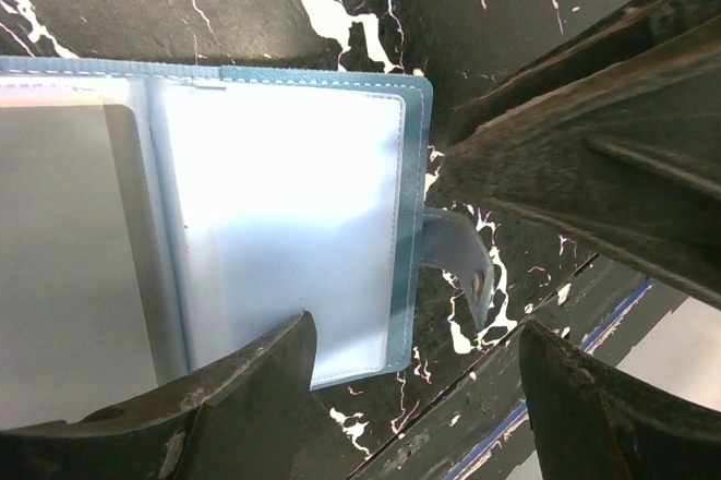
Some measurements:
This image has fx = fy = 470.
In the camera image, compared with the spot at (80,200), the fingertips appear lower.
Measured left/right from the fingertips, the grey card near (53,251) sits 3 in left.
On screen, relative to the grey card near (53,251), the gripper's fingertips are lower.
